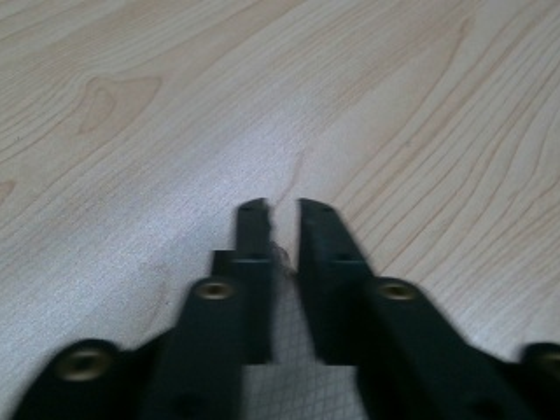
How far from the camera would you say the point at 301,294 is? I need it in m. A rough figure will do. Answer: 0.10m.
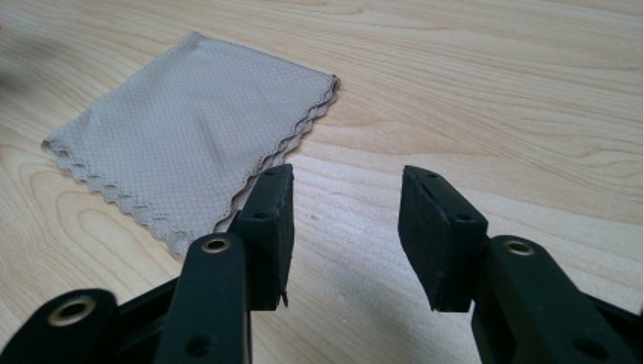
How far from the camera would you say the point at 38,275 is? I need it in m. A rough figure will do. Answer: 0.15m.
